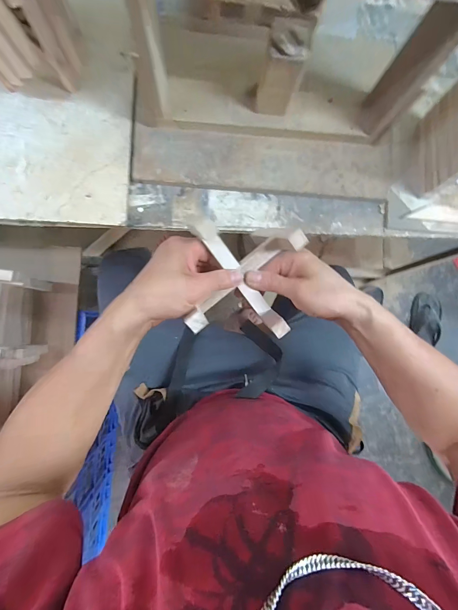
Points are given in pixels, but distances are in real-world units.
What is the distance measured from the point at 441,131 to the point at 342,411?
0.50 metres

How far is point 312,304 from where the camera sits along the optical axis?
0.35 metres

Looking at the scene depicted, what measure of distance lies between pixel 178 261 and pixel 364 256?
1.09 metres

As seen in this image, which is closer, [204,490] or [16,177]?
[204,490]

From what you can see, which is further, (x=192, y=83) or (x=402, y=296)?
(x=402, y=296)

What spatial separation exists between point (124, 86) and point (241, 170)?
24.2 cm

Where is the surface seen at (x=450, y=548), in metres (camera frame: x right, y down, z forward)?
(0.136, 0.150, 0.190)

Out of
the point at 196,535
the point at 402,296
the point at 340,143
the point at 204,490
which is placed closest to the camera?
the point at 196,535

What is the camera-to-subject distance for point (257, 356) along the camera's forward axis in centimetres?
55.9

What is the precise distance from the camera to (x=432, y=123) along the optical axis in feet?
1.75

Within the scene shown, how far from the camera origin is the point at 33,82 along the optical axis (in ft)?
1.63

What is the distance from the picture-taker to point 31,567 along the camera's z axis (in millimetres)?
203

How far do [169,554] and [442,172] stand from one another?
61.8 centimetres

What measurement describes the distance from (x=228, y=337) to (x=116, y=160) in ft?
1.18

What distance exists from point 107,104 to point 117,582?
62.8 cm

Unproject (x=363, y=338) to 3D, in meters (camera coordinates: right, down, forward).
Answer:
(0.163, 0.041, 0.377)

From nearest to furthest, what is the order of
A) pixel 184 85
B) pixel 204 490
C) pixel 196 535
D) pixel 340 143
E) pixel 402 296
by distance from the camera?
pixel 196 535 → pixel 204 490 → pixel 184 85 → pixel 340 143 → pixel 402 296

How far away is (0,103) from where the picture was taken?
1.655 feet

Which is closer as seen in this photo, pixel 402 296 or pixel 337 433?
pixel 337 433

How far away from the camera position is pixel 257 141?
53.1 cm

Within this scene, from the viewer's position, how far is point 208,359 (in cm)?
54.3

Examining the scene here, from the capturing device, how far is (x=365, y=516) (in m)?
0.20

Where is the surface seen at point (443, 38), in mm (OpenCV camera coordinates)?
(254, -315, 366)
